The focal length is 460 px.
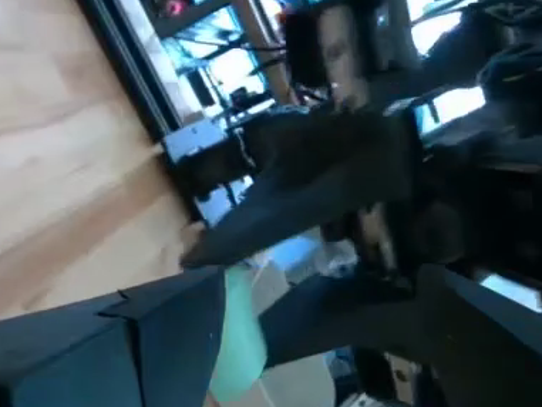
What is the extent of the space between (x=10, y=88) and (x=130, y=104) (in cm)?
18.3

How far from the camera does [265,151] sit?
0.561 metres

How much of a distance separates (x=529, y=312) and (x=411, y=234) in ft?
0.361

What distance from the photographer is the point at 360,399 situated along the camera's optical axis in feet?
2.058

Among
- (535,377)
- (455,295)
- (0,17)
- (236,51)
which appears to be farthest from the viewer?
(236,51)

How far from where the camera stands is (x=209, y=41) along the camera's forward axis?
2.712 meters

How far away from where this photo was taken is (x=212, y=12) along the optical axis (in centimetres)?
183.0

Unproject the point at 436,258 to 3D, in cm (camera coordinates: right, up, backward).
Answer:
(6.6, -2.2, -18.2)

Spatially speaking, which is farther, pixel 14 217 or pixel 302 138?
pixel 14 217

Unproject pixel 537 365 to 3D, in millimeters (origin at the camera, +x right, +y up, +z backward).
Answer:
(37, -22, -63)

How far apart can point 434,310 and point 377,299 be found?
8.5cm

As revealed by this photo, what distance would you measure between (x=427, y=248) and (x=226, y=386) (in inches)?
3.70

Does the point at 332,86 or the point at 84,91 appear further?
the point at 84,91

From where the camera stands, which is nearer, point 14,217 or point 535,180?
point 535,180

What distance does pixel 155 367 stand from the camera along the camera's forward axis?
0.222 feet

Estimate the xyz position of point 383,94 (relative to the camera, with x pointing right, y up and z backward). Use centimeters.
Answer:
(4.3, 4.1, -17.4)

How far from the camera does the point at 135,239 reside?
461 mm

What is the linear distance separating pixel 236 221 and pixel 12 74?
1.083 ft

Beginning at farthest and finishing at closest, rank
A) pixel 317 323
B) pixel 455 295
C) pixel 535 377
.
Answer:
pixel 317 323
pixel 455 295
pixel 535 377

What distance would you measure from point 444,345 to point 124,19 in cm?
61.2

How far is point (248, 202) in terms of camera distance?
168 mm

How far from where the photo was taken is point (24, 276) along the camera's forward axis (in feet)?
1.053

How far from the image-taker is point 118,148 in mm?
497
